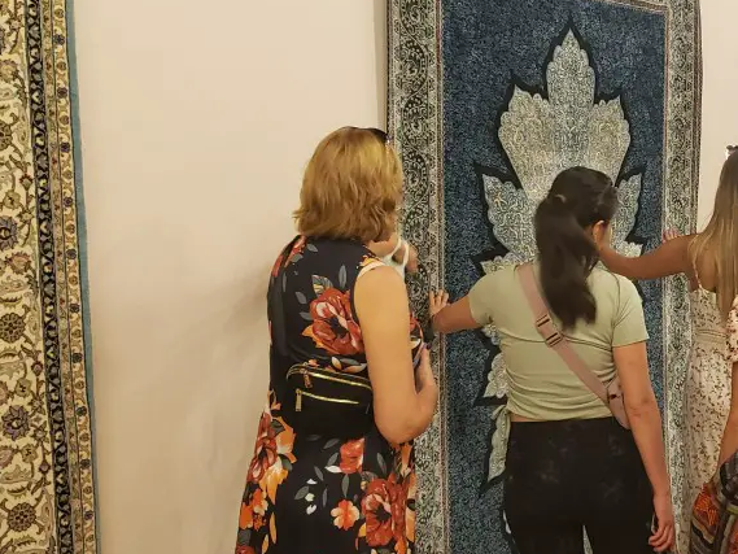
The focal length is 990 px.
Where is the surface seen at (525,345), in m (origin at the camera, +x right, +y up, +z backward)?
(0.37, -0.16, -2.29)

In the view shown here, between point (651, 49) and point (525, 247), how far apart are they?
3.17 feet

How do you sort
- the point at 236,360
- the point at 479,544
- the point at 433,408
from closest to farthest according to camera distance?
the point at 433,408 → the point at 236,360 → the point at 479,544

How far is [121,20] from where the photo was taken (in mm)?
2242

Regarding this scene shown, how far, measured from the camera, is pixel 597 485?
2.25 m

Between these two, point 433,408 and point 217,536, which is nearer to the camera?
point 433,408

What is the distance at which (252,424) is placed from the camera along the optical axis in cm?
260

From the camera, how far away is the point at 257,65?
2.52 meters

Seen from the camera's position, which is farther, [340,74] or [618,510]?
[340,74]

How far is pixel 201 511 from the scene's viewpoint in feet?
8.19

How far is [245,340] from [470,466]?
3.04 feet

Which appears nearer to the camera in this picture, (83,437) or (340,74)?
(83,437)

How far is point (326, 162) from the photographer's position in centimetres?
194

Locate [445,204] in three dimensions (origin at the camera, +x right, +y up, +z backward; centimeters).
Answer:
(23, 22, -293)

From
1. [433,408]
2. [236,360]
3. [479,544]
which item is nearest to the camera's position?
[433,408]

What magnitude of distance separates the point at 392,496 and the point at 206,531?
2.18ft

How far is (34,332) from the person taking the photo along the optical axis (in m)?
2.10

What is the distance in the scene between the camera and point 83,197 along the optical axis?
2.19m

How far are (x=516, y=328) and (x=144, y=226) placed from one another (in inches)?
34.8

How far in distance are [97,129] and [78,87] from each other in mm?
98

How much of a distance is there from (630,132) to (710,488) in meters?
1.68

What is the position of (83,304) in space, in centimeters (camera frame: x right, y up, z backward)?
(-60, -6, -216)

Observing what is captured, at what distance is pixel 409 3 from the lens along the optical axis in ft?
9.03
